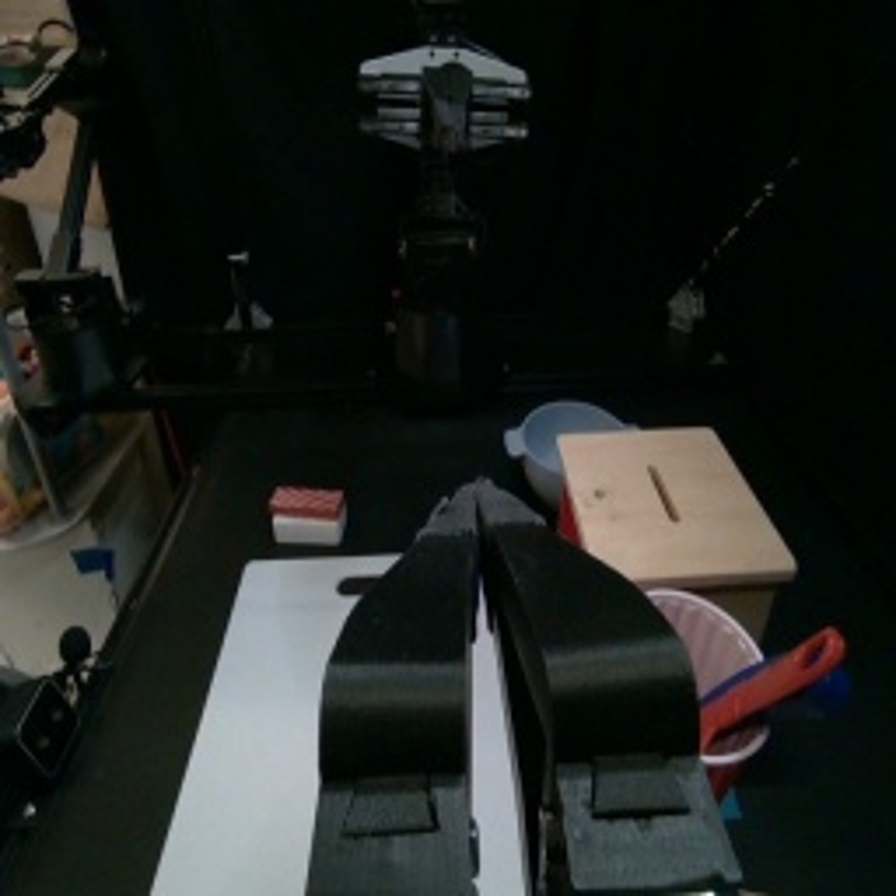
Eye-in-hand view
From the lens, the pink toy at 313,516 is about 57.7 cm away.
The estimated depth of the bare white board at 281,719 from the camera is 44.2 cm.
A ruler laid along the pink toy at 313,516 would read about 7.8 cm.
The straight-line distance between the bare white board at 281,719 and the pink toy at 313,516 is 17.5 cm.
